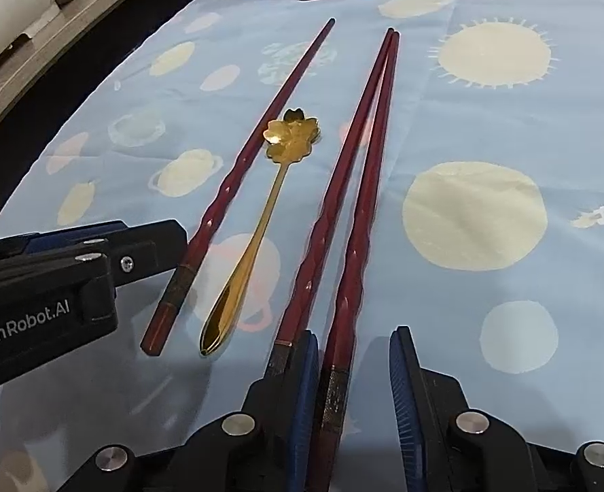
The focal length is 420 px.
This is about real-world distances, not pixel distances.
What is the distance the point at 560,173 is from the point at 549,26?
11.9 centimetres

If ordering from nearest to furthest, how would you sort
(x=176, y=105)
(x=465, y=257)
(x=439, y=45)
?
(x=465, y=257) → (x=439, y=45) → (x=176, y=105)

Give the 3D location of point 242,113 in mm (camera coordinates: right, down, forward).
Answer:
(-35, -74, 229)

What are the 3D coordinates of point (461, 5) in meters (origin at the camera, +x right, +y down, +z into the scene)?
(0.099, -0.156, 0.226)

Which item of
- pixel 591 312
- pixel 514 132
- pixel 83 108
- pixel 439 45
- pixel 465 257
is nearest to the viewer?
pixel 591 312

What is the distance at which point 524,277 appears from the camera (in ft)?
0.399

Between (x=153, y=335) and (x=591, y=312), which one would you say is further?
(x=153, y=335)

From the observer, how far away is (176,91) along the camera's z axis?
0.911 ft

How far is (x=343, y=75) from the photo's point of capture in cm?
21.9

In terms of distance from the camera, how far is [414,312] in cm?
13.0

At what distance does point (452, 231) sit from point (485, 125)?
58 millimetres

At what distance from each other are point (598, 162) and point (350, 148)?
0.106 metres

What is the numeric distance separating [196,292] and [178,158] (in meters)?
0.093

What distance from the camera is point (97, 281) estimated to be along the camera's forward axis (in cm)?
9.1

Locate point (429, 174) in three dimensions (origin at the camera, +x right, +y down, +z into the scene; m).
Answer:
(0.050, -0.028, 0.159)

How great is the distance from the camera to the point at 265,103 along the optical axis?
22.8 cm

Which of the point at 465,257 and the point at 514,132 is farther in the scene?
the point at 514,132

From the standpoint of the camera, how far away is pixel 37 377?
0.572 feet

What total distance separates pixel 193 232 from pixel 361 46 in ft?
0.481

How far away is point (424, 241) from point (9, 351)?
5.11 inches

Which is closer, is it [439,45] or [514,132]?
[514,132]

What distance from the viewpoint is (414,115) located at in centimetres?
18.1

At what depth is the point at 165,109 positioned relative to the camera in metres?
0.268
